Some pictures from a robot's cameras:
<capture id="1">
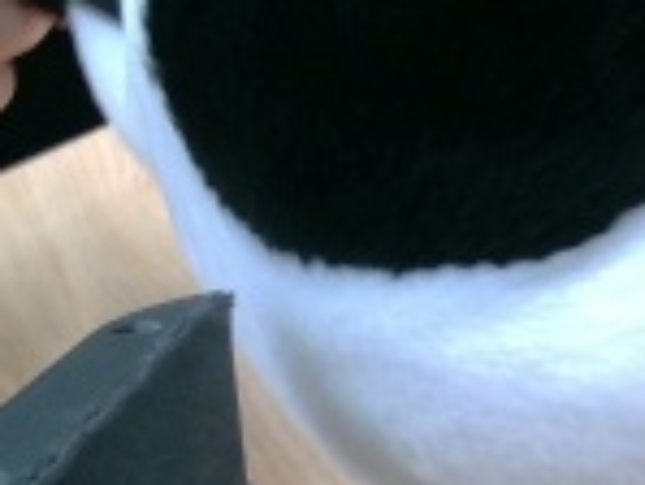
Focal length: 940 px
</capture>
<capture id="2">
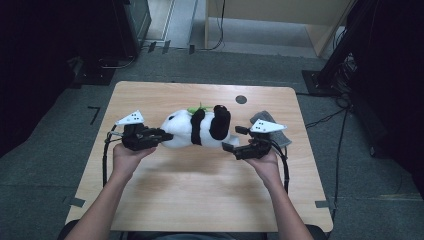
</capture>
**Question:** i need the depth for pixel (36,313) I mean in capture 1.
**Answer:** Estimated at 41.7 centimetres.

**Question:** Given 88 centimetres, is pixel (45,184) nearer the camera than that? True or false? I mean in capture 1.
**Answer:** true

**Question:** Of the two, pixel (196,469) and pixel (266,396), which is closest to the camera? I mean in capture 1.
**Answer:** Pixel (196,469) is closer.

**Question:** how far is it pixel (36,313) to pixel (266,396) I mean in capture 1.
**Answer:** It comes to 13.4 centimetres.

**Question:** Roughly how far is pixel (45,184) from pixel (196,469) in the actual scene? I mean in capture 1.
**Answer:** Straight line: 44.7 centimetres.

